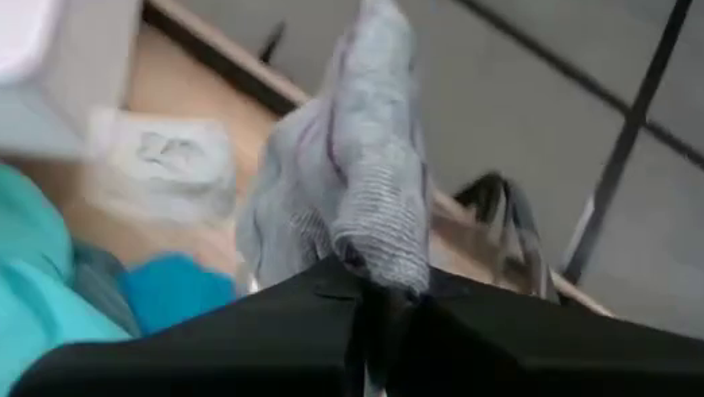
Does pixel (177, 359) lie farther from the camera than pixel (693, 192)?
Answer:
No.
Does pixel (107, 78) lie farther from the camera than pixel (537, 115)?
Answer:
No.
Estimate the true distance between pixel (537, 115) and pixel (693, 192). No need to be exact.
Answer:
They're about 70 cm apart.
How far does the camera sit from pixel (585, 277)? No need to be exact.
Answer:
154 cm.
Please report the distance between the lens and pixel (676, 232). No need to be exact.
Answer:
171 cm from the camera.
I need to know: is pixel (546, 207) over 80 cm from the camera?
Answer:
Yes.
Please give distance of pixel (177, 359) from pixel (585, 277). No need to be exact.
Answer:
approx 173 cm
